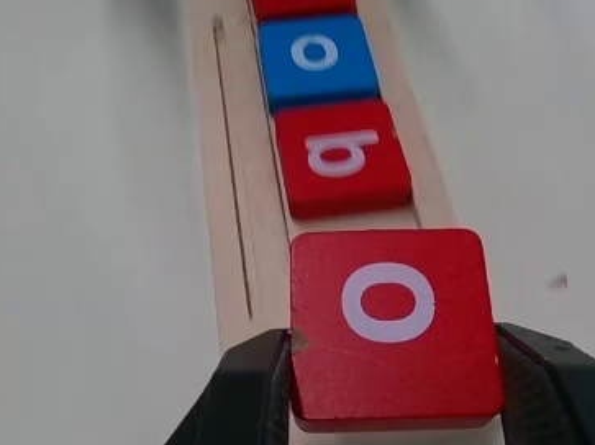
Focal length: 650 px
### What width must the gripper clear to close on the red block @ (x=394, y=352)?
Approximately 1.2 inches.

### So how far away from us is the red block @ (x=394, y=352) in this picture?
Approximately 3.7 inches.

